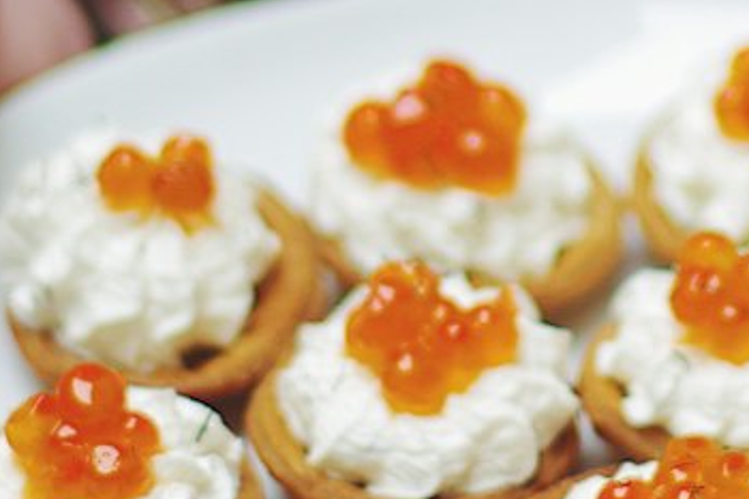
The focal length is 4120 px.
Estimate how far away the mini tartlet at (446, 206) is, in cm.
66.0
